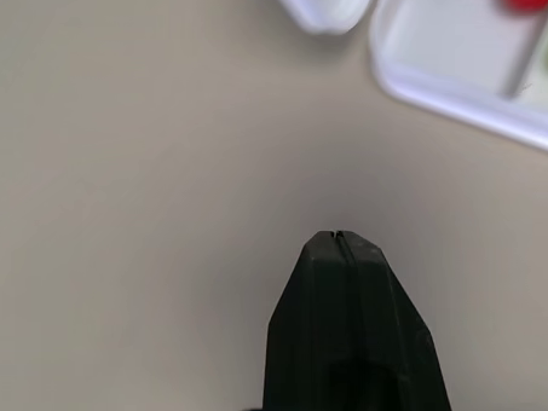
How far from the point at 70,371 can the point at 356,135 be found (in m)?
0.125

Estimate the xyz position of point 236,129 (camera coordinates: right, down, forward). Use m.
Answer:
(-0.012, -0.025, 0.161)

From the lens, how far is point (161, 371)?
15.3 cm

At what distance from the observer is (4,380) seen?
17.3 centimetres

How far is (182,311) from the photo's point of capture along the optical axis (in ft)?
0.507

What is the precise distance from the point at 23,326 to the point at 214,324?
0.076 m

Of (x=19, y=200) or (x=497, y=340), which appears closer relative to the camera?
(x=497, y=340)

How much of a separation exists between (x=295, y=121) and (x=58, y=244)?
0.096m

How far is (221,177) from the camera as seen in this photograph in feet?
0.523

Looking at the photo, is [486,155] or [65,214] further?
[65,214]

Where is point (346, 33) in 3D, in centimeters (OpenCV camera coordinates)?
(2.3, -5.4, 15.2)

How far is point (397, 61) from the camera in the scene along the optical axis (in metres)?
0.146

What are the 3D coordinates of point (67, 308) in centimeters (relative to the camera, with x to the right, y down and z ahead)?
(-7.2, 3.6, 17.0)

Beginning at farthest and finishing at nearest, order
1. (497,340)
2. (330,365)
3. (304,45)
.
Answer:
(304,45) > (497,340) > (330,365)

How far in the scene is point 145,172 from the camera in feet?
0.555

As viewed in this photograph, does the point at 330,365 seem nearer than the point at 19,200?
Yes

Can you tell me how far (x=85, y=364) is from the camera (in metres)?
0.163

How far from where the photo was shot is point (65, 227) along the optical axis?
0.176m

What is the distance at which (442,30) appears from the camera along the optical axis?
144 mm

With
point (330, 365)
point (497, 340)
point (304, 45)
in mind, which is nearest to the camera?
point (330, 365)

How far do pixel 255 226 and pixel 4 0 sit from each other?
149 millimetres

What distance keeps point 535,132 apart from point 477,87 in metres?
0.021

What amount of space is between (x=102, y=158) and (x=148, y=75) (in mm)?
34
